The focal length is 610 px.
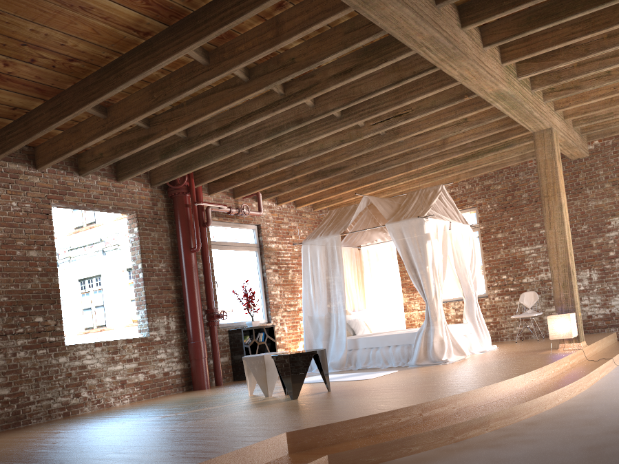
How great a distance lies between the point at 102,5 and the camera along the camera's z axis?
525cm

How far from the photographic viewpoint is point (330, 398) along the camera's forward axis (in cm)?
601

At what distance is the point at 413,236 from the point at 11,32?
5.41 m

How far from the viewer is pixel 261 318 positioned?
35.7 feet

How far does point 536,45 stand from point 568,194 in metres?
4.91

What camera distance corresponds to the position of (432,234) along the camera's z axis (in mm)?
8788

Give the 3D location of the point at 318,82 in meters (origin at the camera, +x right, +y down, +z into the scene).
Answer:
(0.10, -1.63, 6.89)

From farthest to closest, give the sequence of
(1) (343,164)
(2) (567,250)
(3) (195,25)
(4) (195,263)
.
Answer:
(1) (343,164) > (4) (195,263) > (2) (567,250) > (3) (195,25)

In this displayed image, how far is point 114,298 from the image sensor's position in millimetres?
26145

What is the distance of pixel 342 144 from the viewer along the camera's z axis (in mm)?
8768

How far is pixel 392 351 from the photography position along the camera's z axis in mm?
8752

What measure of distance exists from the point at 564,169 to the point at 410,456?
806 cm

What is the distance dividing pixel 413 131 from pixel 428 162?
1.85 meters

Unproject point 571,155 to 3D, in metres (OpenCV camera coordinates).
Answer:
(4.52, -1.32, 10.39)

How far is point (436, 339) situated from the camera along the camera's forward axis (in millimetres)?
8325

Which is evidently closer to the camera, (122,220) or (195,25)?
(195,25)

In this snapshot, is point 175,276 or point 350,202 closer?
point 175,276

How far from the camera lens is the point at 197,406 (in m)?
6.85

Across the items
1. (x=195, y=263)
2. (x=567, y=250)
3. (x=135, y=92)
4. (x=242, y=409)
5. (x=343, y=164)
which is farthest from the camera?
(x=343, y=164)

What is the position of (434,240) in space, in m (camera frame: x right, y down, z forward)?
(1.82, 0.12, 8.82)

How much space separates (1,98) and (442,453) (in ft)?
18.2

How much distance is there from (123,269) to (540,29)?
22.4 m
